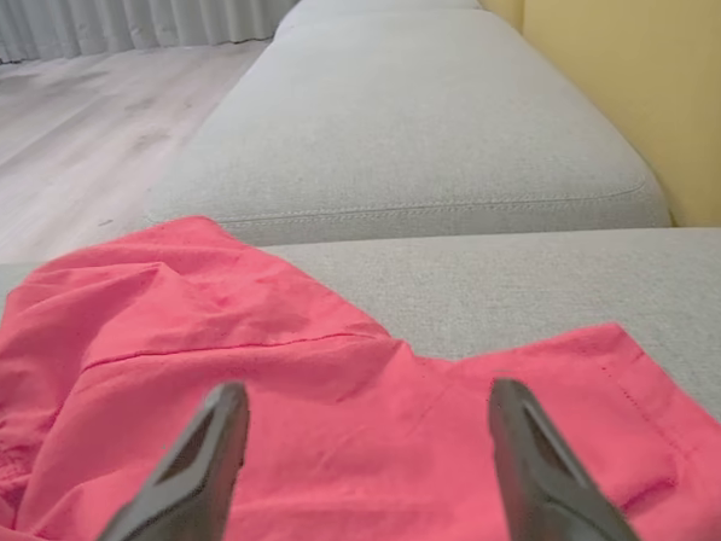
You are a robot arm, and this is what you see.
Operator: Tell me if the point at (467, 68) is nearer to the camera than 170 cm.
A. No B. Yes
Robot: B
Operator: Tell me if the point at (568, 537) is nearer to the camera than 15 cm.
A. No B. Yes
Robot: B
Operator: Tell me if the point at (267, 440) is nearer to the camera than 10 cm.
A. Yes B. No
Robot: B
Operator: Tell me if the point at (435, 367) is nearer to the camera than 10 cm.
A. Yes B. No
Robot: B
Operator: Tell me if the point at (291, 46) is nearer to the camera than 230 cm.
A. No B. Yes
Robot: B
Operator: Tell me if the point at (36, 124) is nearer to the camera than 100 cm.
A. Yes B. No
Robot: B
